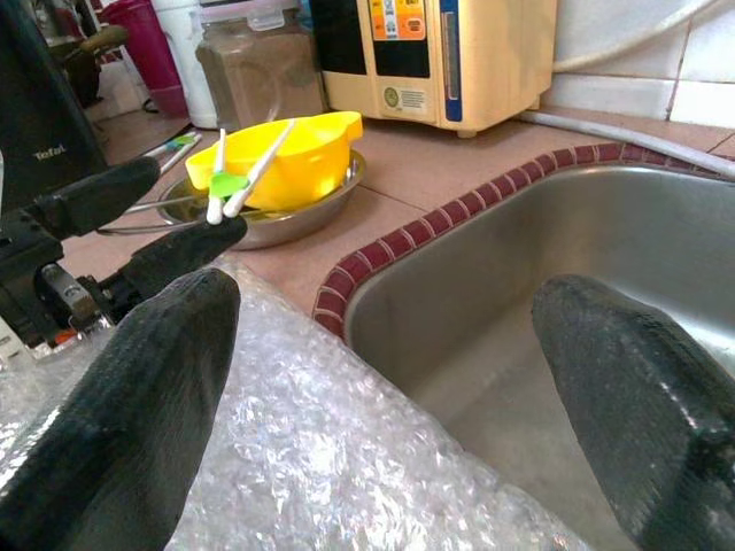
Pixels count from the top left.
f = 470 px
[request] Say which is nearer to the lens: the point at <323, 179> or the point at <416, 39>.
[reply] The point at <323, 179>.
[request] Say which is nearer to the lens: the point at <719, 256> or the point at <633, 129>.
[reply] The point at <719, 256>.
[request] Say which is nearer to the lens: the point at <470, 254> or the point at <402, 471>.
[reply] The point at <402, 471>.
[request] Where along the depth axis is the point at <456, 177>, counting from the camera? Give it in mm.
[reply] 388mm.
